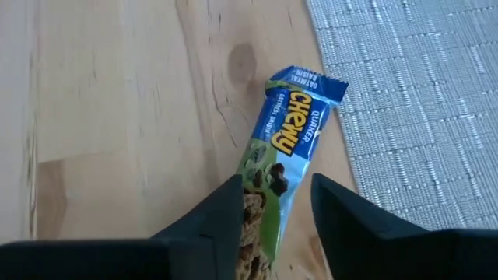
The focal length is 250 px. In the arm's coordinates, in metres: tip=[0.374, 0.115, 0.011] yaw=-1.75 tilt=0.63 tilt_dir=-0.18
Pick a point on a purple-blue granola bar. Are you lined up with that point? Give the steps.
Purple-blue granola bar: at (284, 144)
Spot straight below the gripper: (277, 184)
Gap right in the image: about 0.002 m
Gap up in the image: about 0.016 m
Image right, in the arm's axes = (cos(yaw), sin(yaw)) = (cos(-1.75), sin(-1.75)) = (-0.178, -0.984)
Image up, in the arm's axes = (-sin(yaw), cos(yaw)) = (0.984, -0.178)
Move = gap right * image right + gap up * image up = 0.002 * (-0.178, -0.984) + 0.016 * (0.984, -0.178) = (0.015, -0.005) m
Goal = tip + move = (0.374, 0.115) + (0.015, -0.005) = (0.389, 0.110) m
Length of the move = sqrt(0.015^2 + (-0.005)^2) = 0.016 m
Lined up (within 0.02 m)? 0.016 < 0.02, so yes
